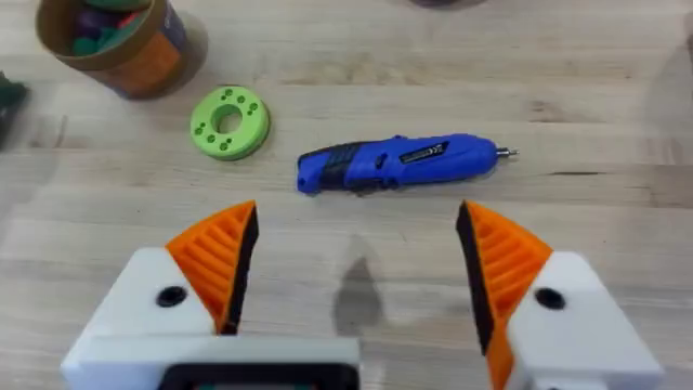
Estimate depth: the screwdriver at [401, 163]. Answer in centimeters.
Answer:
About 39 cm
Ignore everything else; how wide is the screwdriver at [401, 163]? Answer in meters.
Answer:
About 0.05 m
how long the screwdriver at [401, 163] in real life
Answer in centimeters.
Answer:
About 22 cm
